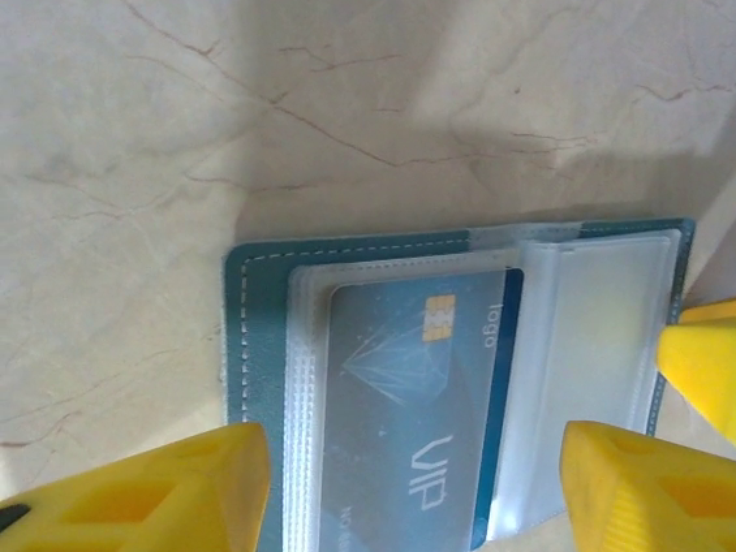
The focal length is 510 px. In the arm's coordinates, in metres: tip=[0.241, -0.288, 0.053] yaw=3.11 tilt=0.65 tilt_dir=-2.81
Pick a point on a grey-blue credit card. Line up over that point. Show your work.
Grey-blue credit card: pixel (412, 344)
Going straight down, the gripper lands at: (349, 395)
Gap right in the picture ≈ 0.016 m
Gap up in the picture ≈ 0.009 m
Picture right, in the arm's axes = (cos(yaw), sin(yaw)) = (cos(3.11), sin(3.11)) = (-1.000, 0.032)
Picture up, in the arm's axes = (-sin(yaw), cos(yaw)) = (-0.032, -1.000)
Move = gap right × picture right + gap up × picture up = 0.016 × (-1.000, 0.032) + 0.009 × (-0.032, -1.000) = (-0.016, -0.008) m
Goal = tip + move = (0.241, -0.288) + (-0.016, -0.008) = (0.225, -0.296) m
Distance to move = √((-0.016)² + (-0.008)²) = 0.018 m
Lined up to begin with (within 0.02 m)? 0.018 < 0.02, so yes
